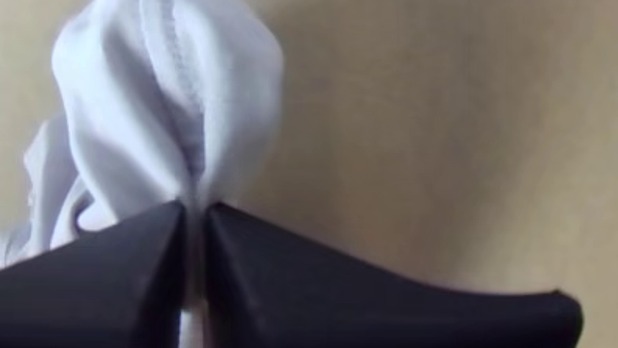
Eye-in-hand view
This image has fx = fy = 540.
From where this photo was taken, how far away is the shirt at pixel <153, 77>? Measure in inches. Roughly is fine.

Roughly 4 inches from the viewpoint.

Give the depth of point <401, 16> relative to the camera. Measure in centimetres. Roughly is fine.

30 centimetres.

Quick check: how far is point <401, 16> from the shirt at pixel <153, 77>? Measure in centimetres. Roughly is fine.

Somewhere around 22 centimetres.

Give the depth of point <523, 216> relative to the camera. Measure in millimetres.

The camera is 306 millimetres from point <523, 216>.

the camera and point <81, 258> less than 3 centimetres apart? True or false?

False

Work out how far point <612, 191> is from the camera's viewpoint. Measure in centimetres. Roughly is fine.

Somewhere near 31 centimetres.

